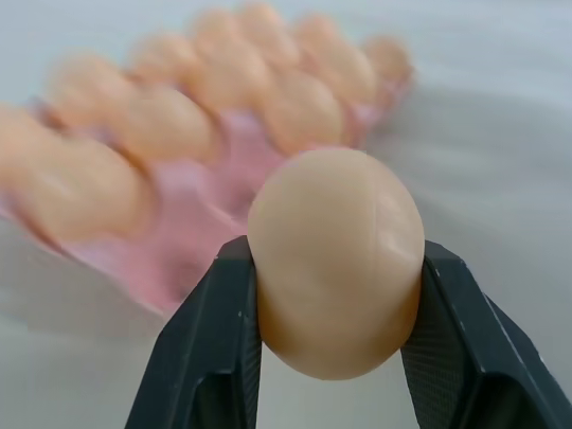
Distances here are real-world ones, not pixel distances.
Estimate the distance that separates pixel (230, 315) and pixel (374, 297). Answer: ~0.025m
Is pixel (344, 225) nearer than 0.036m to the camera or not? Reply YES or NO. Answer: NO.
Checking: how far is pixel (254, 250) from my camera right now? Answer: The camera is 0.080m from pixel (254, 250).
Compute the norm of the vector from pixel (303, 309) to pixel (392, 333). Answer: That's roughly 0.017m.
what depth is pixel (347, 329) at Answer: That's 0.074m.
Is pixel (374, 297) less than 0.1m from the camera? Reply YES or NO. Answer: YES.
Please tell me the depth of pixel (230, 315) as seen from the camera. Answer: 0.066m.
